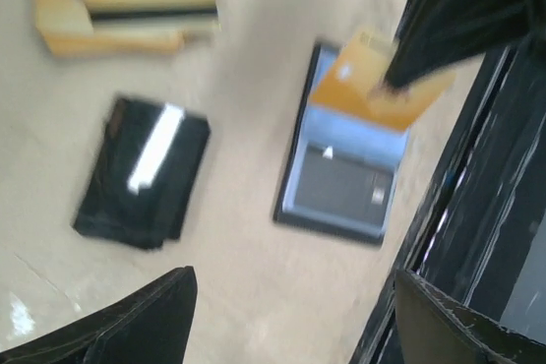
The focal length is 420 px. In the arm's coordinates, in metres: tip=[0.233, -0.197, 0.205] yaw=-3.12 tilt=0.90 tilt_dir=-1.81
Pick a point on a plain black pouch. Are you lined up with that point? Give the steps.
Plain black pouch: at (136, 200)
Where the gripper would land if lowered straight down: (224, 242)
Offset right in the image ≈ -0.063 m
Offset up in the image ≈ 0.031 m
Image right, in the arm's axes = (cos(yaw), sin(yaw)) = (cos(-3.12), sin(-3.12)) = (-1.000, -0.022)
Image up, in the arm's axes = (-sin(yaw), cos(yaw)) = (0.022, -1.000)
Move = offset right * image right + offset up * image up = -0.063 * (-1.000, -0.022) + 0.031 * (0.022, -1.000) = (0.064, -0.030) m
New position = tip + move = (0.233, -0.197) + (0.064, -0.030) = (0.297, -0.227) m
Distance to move = sqrt(0.064^2 + (-0.030)^2) = 0.071 m
Lined up (within 0.02 m)? 0.071 >= 0.02, so no
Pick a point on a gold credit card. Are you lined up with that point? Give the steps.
Gold credit card: at (350, 93)
Where the gripper would land if lowered straight down: (224, 242)
Offset right in the image ≈ 0.057 m
Offset up in the image ≈ 0.093 m
Image right, in the arm's axes = (cos(yaw), sin(yaw)) = (cos(-3.12), sin(-3.12)) = (-1.000, -0.022)
Image up, in the arm's axes = (-sin(yaw), cos(yaw)) = (0.022, -1.000)
Move = offset right * image right + offset up * image up = 0.057 * (-1.000, -0.022) + 0.093 * (0.022, -1.000) = (-0.055, -0.094) m
New position = tip + move = (0.233, -0.197) + (-0.055, -0.094) = (0.178, -0.291) m
Distance to move = sqrt((-0.055)^2 + (-0.094)^2) = 0.109 m
Lined up (within 0.02 m)? 0.109 >= 0.02, so no
